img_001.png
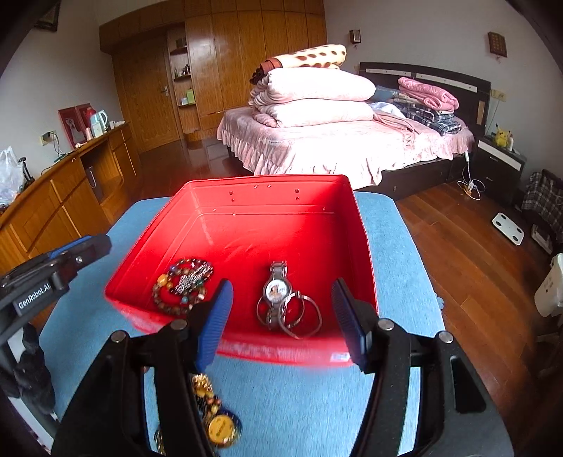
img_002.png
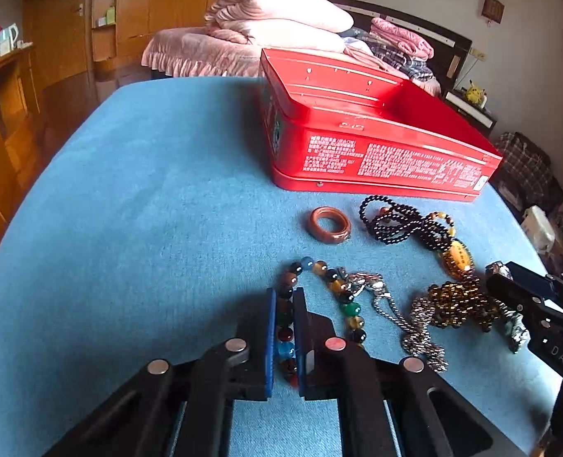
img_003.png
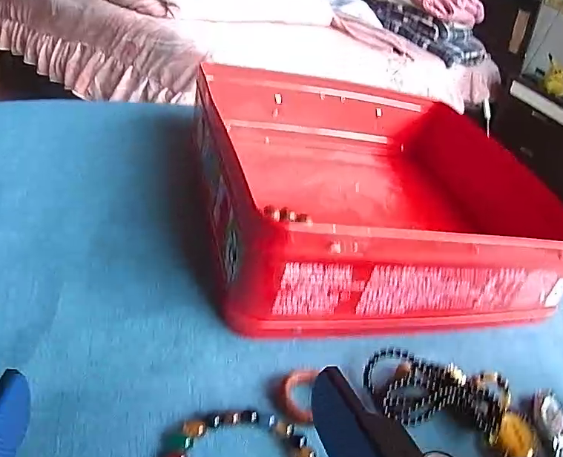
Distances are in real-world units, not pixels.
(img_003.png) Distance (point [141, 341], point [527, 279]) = 22.3 cm
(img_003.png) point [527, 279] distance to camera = 24.9 cm
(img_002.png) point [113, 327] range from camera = 10.1 cm
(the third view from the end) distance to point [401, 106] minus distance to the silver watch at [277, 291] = 108.8 cm
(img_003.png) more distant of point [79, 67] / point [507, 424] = Point [79, 67]
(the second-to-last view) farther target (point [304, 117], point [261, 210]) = Point [261, 210]
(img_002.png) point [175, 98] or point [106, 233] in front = Point [106, 233]
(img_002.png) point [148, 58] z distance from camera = 155.5 cm
